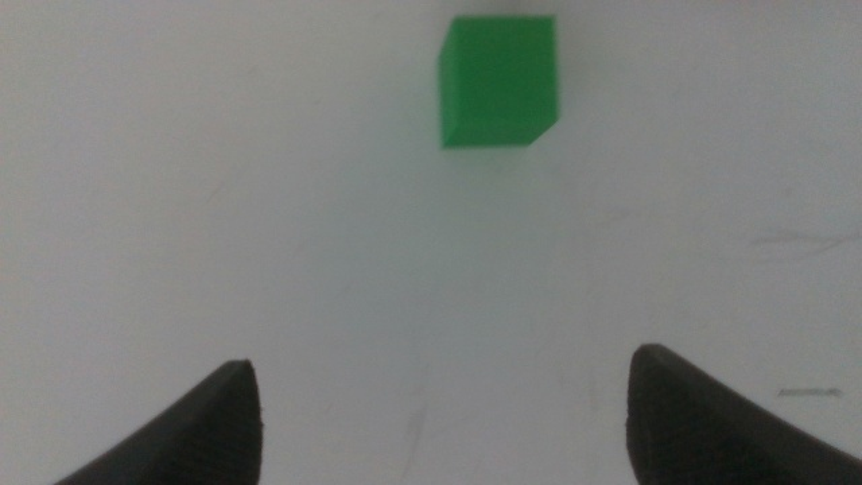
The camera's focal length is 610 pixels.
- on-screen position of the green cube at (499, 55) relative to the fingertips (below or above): above
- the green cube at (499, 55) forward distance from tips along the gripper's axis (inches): 7.9
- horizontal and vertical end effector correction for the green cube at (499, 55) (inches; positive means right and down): 1.1, -1.8
